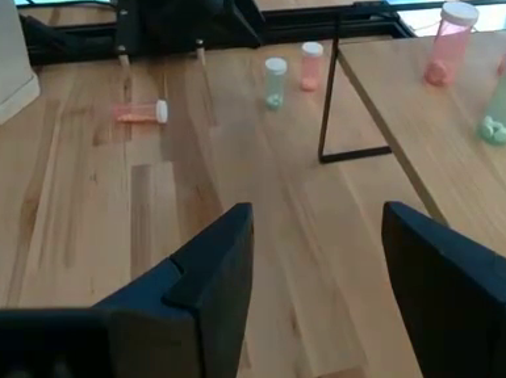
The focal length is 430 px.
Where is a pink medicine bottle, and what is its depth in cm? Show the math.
Position in the image: (458, 15)
Endpoints: (436, 86), (463, 3)
Size in pixels = √((463 - 436)² + (86 - 3)²) = 87 px
Physical size ≈ 6.5 cm
Depth = focal length · physical size / size in pixels = 430 · 6.5 / 87 = 32.1 cm
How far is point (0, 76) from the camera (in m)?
0.473
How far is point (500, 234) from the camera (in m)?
0.241
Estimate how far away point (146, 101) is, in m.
0.543
